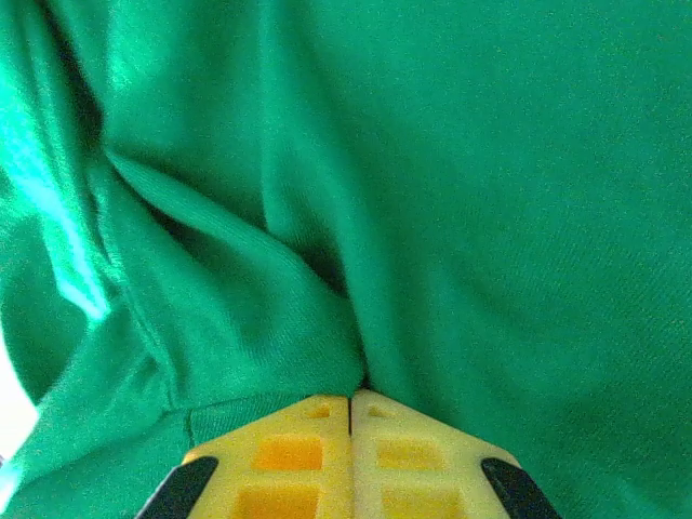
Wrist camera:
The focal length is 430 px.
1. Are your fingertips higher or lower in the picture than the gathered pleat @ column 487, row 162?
Lower
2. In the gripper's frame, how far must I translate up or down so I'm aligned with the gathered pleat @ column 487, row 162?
Up 5.2 cm
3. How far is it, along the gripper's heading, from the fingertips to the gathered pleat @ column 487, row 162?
1.4 cm
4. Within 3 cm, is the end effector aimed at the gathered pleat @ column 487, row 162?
No
